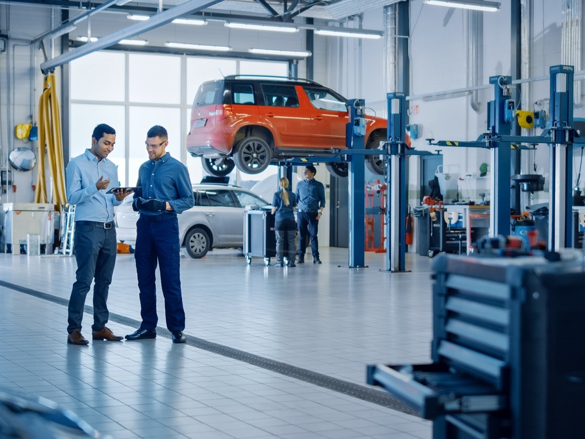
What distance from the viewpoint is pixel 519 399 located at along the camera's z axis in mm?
2341

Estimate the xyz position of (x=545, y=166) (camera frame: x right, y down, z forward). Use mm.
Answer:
(4660, -981, 16319)

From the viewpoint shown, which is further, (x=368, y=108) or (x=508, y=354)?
(x=368, y=108)

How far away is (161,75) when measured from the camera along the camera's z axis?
21865mm

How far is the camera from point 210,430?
4.33 metres

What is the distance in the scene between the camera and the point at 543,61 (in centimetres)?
1641

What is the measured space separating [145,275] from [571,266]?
16.2ft

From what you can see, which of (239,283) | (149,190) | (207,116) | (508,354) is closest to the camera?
(508,354)

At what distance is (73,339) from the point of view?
687 cm

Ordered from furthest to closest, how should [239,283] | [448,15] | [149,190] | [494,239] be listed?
[448,15]
[239,283]
[149,190]
[494,239]

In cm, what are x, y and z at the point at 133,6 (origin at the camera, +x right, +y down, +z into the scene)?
(-376, -502, 2088)

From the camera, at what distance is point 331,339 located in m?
7.19

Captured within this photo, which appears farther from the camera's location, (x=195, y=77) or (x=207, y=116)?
(x=195, y=77)

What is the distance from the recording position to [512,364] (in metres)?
2.37

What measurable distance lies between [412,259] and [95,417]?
13.1 m

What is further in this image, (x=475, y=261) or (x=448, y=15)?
(x=448, y=15)

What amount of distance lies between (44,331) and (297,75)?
53.6ft

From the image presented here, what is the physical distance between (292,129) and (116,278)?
388 cm

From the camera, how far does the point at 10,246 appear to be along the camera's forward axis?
2032cm

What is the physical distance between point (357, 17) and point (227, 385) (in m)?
17.6

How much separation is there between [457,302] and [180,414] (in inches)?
90.9

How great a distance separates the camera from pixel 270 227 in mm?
15607

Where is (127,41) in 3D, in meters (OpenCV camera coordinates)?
(-3.82, -4.11, 20.39)
